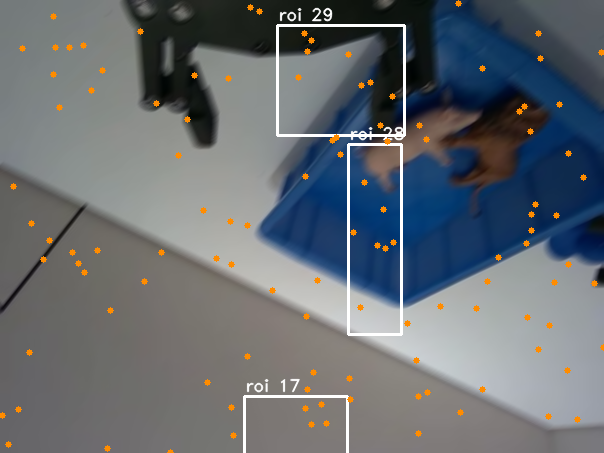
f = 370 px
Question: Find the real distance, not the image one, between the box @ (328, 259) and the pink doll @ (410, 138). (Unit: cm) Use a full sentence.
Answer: distance from the box @ (328, 259) to the pink doll @ (410, 138) is roughly 14.1 cm

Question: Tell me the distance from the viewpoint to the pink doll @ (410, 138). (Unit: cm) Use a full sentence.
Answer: The depth at the pink doll @ (410, 138) is 28.8 cm.

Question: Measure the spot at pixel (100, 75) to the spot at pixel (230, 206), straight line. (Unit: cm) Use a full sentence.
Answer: distance from the spot at pixel (100, 75) to the spot at pixel (230, 206) is roughly 18.3 cm

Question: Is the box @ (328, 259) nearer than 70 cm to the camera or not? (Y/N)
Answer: Y.

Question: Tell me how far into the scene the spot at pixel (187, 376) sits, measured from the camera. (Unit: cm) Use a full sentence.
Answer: The range from the camera to the spot at pixel (187, 376) is 47.0 cm.

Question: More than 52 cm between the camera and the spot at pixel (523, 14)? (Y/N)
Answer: N.

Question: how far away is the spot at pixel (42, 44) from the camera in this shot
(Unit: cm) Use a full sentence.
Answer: The spot at pixel (42, 44) is at a depth of 32.5 cm.

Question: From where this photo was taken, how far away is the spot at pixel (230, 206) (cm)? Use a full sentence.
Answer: The spot at pixel (230, 206) has a depth from the camera of 44.0 cm.

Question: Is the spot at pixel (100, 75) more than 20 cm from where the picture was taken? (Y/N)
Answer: Y.

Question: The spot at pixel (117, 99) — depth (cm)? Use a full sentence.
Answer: In camera coordinates, the spot at pixel (117, 99) has a depth of 35.5 cm.

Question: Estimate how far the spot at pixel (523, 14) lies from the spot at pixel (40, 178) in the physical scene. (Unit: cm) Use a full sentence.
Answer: The spot at pixel (40, 178) and the spot at pixel (523, 14) are 54.3 cm apart.

